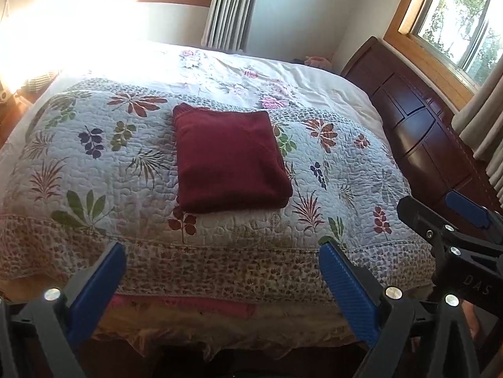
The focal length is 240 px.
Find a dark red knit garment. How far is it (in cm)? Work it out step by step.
Position in the image: (229, 160)
Endpoints: (177, 159), (280, 153)
Span in the image = sqrt((280 - 177)**2 + (159 - 153)**2) = 103 px
Actual span ~ 22.8 cm
Depth = focal length * actual span / span in the image = 240 * 22.8 / 103 = 53.1 cm
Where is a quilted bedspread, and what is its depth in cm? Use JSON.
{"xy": [92, 180], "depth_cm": 47.5}
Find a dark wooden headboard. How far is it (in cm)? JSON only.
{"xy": [408, 127], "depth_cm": 105.9}
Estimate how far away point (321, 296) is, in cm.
52.4
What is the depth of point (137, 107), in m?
0.623
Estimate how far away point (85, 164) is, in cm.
48.1
